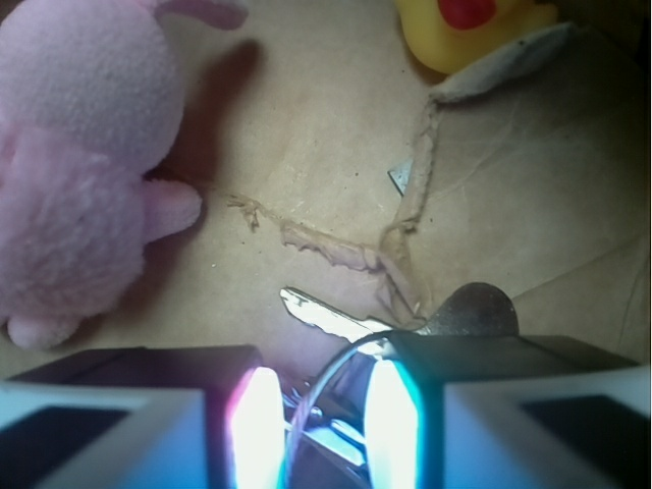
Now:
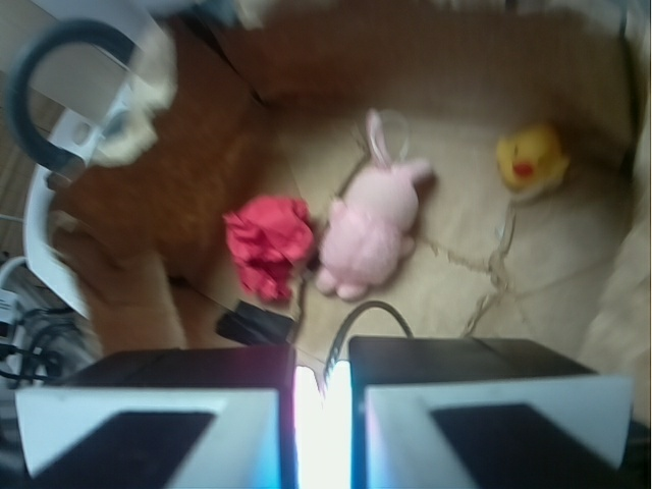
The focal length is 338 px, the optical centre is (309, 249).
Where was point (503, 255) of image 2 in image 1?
[408, 230]
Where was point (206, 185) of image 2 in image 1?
out of view
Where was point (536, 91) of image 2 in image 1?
out of view
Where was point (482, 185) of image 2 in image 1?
[362, 68]
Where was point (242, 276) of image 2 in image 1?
out of view
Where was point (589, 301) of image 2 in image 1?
[590, 337]
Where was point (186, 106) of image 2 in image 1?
out of view
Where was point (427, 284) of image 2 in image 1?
[233, 304]
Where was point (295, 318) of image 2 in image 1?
out of view
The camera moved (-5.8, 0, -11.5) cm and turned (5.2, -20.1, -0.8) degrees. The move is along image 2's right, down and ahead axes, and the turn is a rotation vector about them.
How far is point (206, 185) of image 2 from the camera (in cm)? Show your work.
Match in image 1: out of view, so can't triangulate
Depth by eye ≈ 25.1 cm
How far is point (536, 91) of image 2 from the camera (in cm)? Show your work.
Match in image 1: out of view, so can't triangulate
Depth by eye ≈ 16.2 cm
